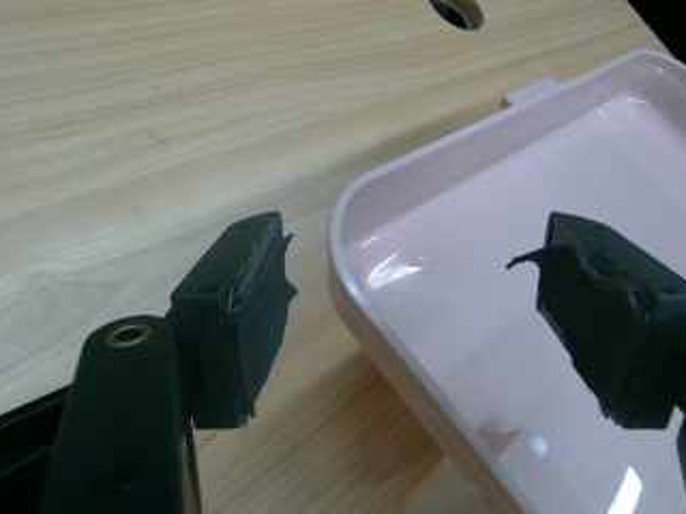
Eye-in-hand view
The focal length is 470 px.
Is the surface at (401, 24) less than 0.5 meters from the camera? Yes
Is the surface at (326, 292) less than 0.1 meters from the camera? No
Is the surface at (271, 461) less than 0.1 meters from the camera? No
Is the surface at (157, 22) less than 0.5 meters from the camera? Yes
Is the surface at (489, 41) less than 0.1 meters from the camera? No
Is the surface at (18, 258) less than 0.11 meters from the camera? No
